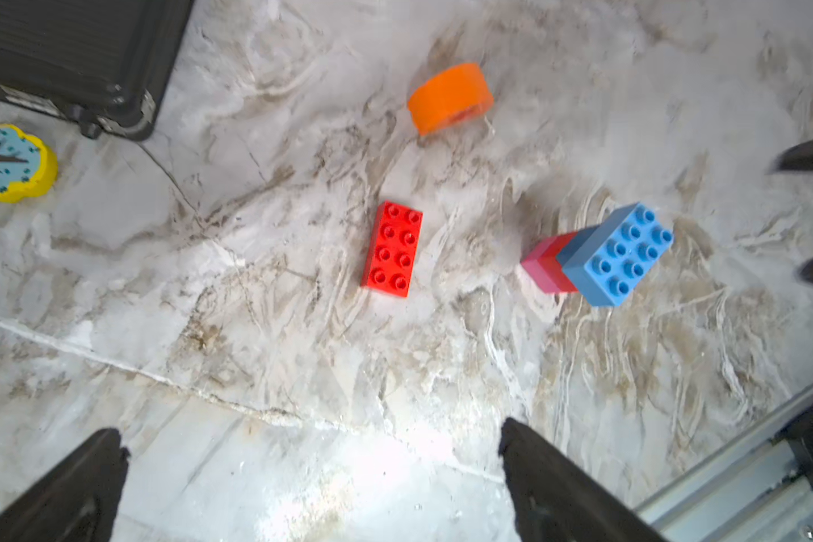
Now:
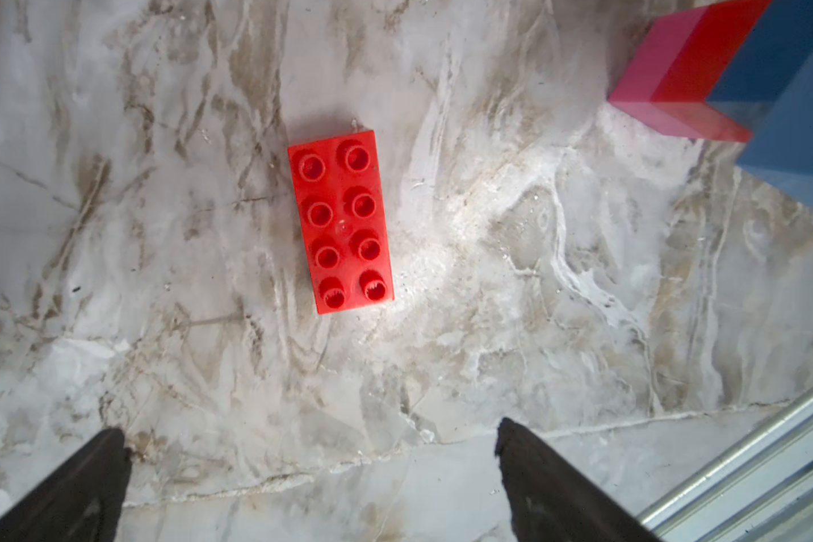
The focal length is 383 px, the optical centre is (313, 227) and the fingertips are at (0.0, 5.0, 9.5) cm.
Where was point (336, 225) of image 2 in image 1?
[393, 243]
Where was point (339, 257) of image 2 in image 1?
[389, 258]
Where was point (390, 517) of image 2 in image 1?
[339, 494]
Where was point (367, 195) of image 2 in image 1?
[412, 236]
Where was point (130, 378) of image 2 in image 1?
[232, 284]
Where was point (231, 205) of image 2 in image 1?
[339, 219]
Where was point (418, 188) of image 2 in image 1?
[428, 259]
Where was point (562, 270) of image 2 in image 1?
[489, 343]
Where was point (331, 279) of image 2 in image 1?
[380, 268]
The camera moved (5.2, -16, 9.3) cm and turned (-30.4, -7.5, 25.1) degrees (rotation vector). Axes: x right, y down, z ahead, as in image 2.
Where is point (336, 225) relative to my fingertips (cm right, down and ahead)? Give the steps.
Same point in image 1: (393, 243)
Lens distortion: small
With the camera's turn undone = (393, 243) rotated by (30.4, 7.5, -25.1) degrees = (413, -33)
Shift in y = -33 - 225 = -258 px
Pixels from centre = -33 - 227 = -260 px
Depth = (focal length * move down - pixels from centre * move ahead) / shift = (383 * (-16) - (-260) * 9.3) / (-258) = (-6128 - (-2418)) / (-258) = -3710 / (-258) = 14.4 cm
Right of the camera = (x - centre x) * depth / focal length = (336 - 313) * 14.4 / 383 = 0.9 cm
Down from the camera = (y - centre y) * depth / focal length = (225 - 227) * 14.4 / 383 = -0.1 cm
From the fingertips = (right, down, depth) - fingertips = (0.9, -0.1, 14.4) - (0.0, 5.0, 9.5) = (0.9, -5.1, 4.9) cm
Between the fingers? no
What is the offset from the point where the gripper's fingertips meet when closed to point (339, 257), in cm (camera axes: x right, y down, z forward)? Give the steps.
Same point in image 1: (389, 258)
Lens distortion: small
With the camera's turn undone = (389, 258) rotated by (30.4, 7.5, -25.1) degrees = (414, -11)
Shift in y = -11 - 257 = -268 px
Pixels from centre = -11 - 227 = -238 px
Depth = (focal length * move down - pixels from centre * move ahead) / shift = (383 * (-16) - (-238) * 9.3) / (-268) = (-6128 - (-2213.4)) / (-268) = -3914.6 / (-268) = 14.6 cm
Right of the camera = (x - centre x) * depth / focal length = (339 - 313) * 14.6 / 383 = 1.0 cm
Down from the camera = (y - centre y) * depth / focal length = (257 - 227) * 14.6 / 383 = 1.1 cm
From the fingertips = (right, down, depth) - fingertips = (1.0, 1.1, 14.6) - (0.0, 5.0, 9.5) = (1.0, -3.9, 5.1) cm
Between the fingers? no
